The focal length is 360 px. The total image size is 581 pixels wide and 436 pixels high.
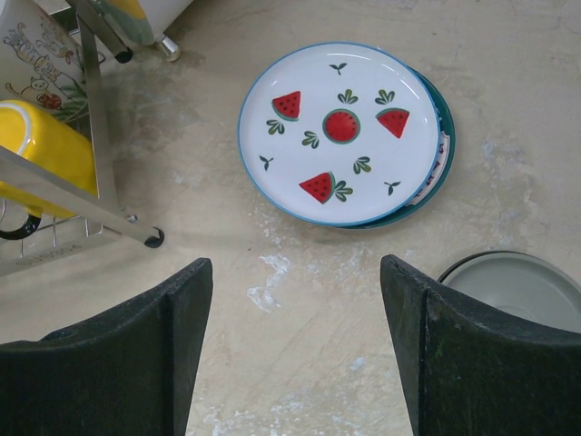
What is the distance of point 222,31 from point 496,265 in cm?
42.4

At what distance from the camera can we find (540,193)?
35.3 centimetres

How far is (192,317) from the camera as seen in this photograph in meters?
0.121

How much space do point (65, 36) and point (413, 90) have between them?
36.1 centimetres

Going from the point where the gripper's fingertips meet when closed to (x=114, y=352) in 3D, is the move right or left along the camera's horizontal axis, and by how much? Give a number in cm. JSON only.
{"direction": "left", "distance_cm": 3.6}

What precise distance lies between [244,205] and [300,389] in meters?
0.196

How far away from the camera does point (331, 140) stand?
14.73 inches

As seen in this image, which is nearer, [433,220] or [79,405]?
[79,405]

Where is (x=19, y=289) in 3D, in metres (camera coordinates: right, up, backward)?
(-0.320, -0.077, -0.406)

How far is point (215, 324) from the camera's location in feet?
1.198

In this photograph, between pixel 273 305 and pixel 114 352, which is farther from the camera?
pixel 273 305

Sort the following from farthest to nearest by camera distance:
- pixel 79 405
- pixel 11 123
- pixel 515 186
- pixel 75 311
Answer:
pixel 75 311, pixel 515 186, pixel 11 123, pixel 79 405

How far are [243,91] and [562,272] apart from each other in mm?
381

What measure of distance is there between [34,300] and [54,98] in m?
0.224

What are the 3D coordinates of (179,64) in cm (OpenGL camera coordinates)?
(-15.2, 20.5, -45.7)

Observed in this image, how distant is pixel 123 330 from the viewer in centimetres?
7.8

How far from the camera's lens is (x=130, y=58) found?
469mm

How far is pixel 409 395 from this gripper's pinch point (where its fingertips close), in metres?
0.065

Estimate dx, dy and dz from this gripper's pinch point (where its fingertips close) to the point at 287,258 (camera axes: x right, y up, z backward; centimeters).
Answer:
(-0.8, -2.1, -22.3)

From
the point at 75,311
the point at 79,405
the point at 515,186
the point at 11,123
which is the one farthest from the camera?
the point at 75,311

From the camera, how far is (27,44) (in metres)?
0.318

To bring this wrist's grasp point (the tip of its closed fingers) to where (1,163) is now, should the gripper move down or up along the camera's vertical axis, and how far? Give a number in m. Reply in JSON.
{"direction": "up", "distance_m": 0.051}

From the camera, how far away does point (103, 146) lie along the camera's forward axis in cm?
36.6

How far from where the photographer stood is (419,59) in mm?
411

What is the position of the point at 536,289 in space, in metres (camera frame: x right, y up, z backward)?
(0.214, -0.059, -0.315)

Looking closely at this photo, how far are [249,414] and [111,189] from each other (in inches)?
10.21

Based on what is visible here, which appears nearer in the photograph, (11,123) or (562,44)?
(11,123)
